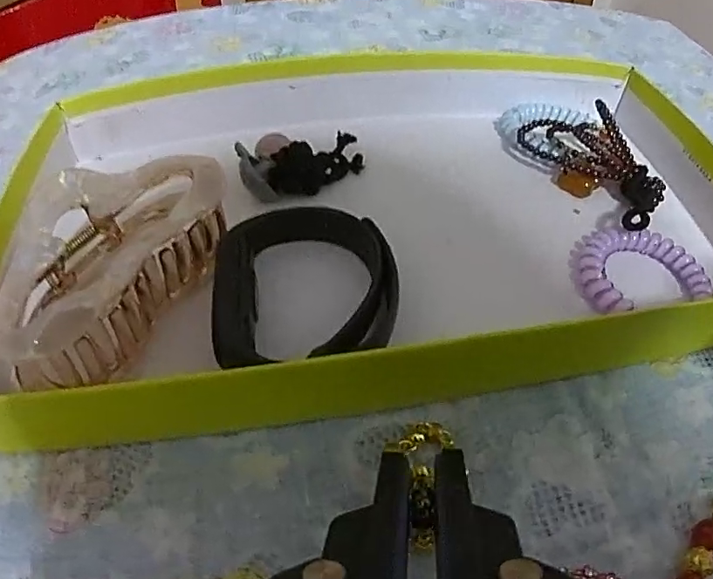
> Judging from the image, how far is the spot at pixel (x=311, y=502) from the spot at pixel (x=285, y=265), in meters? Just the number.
0.079
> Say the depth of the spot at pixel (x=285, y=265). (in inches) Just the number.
6.9
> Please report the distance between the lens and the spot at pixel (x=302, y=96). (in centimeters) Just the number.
22.7
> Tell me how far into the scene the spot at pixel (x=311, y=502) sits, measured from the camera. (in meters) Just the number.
0.127
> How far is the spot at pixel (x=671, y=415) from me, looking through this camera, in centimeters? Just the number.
14.0
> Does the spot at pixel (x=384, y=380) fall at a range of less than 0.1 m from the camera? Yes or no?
No.
